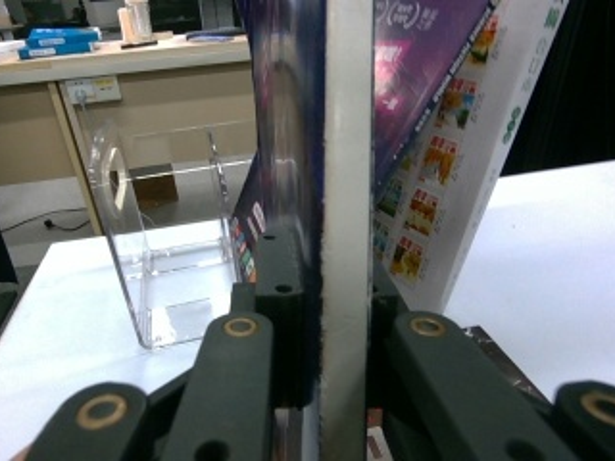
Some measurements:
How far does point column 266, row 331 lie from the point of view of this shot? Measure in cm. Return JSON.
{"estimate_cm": 7.1}

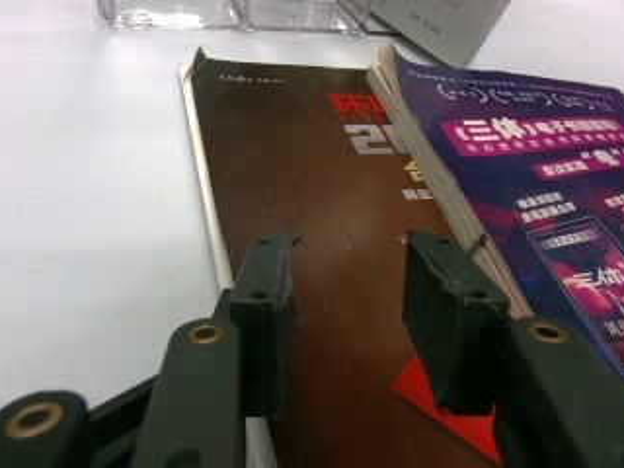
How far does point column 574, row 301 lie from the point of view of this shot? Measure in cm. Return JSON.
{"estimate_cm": 14.1}

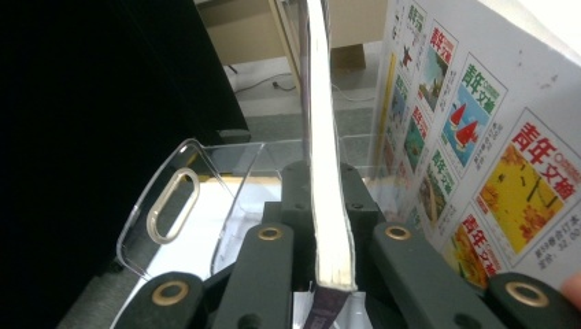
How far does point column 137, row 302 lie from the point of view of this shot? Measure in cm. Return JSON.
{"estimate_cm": 5.5}

